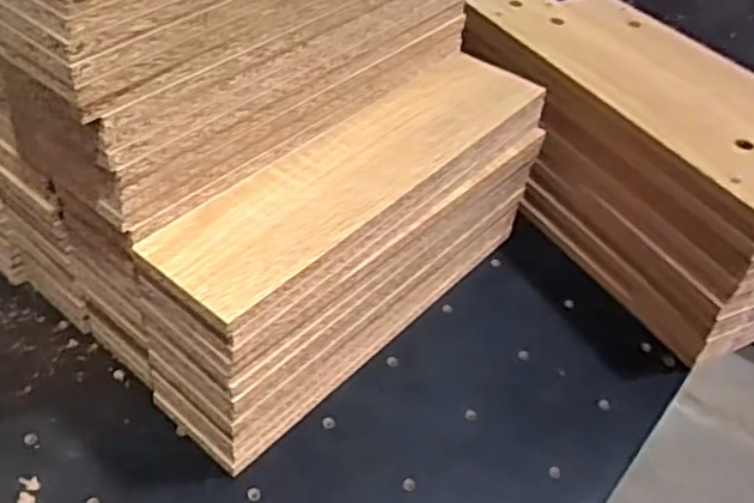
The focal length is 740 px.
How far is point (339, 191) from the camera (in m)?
0.55
